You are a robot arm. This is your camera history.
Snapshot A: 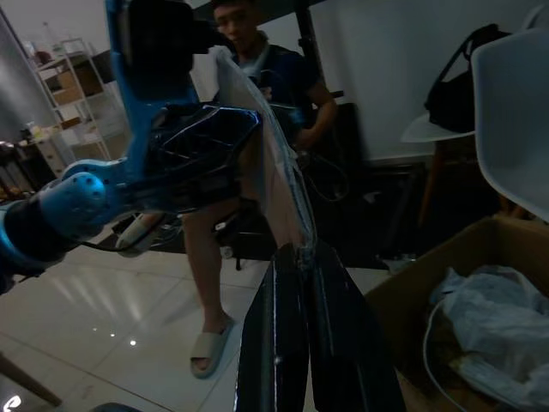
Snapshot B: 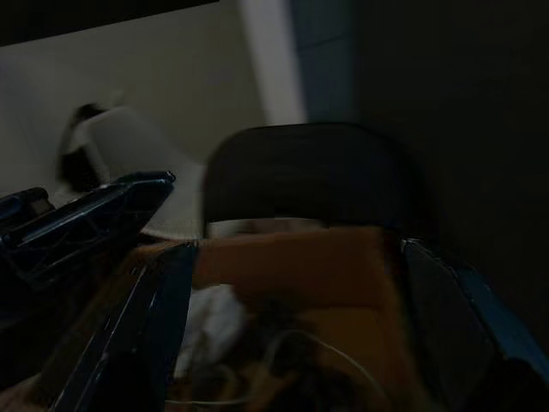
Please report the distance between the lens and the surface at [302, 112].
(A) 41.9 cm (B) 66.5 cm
(B) 66.5 cm

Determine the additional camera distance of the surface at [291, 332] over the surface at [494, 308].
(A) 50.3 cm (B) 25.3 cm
(A) 50.3 cm

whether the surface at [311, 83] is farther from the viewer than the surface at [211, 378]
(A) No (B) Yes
(B) Yes

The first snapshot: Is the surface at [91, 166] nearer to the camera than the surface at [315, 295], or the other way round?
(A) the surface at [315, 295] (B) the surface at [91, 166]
(A) the surface at [315, 295]

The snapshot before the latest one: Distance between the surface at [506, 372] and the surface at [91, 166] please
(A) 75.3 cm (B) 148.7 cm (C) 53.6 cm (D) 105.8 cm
(C) 53.6 cm

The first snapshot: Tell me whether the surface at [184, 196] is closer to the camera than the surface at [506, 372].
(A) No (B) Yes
(B) Yes

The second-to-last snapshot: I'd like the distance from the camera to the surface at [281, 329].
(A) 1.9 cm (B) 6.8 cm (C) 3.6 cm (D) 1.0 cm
(B) 6.8 cm

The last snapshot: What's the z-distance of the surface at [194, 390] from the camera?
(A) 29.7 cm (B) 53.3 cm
(B) 53.3 cm

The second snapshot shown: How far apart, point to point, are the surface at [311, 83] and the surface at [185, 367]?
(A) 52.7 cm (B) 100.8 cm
(A) 52.7 cm

